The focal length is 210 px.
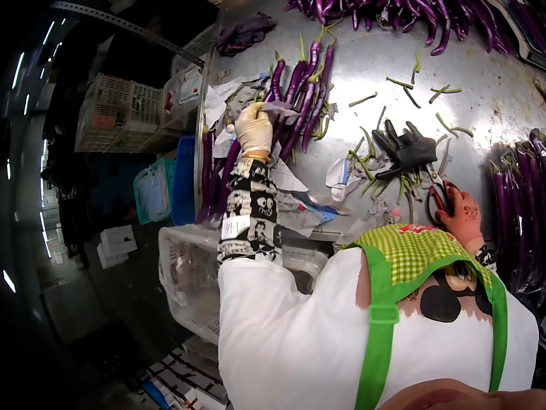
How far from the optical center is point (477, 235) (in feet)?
0.878

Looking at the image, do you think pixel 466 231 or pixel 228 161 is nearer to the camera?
pixel 466 231

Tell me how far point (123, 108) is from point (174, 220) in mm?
877

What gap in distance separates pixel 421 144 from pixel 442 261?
31.4cm

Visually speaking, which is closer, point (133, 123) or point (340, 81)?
point (340, 81)

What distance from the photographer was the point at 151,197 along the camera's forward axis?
4.894ft

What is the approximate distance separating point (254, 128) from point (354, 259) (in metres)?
0.289

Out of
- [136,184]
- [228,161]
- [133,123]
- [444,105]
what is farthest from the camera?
[136,184]

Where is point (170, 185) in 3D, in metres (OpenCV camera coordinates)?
(-0.725, -0.137, 1.348)

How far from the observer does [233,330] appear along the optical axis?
22.0 cm

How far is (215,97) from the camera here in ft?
1.911

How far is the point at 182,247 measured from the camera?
2.509 ft

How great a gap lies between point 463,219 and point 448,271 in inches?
8.32

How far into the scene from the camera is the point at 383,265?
20.5 cm

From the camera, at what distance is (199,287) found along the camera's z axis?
0.822 metres

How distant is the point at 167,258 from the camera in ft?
2.342

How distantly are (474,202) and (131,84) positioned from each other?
183.0cm

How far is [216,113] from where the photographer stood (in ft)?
1.977

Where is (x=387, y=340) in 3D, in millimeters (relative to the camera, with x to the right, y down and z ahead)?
(96, 120, 134)

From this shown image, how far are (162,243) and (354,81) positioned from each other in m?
0.810

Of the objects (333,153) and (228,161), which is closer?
(333,153)

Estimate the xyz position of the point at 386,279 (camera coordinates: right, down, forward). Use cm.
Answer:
(12.1, 8.1, 19.1)

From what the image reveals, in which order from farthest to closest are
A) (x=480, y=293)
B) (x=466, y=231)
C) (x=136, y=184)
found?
(x=136, y=184), (x=466, y=231), (x=480, y=293)
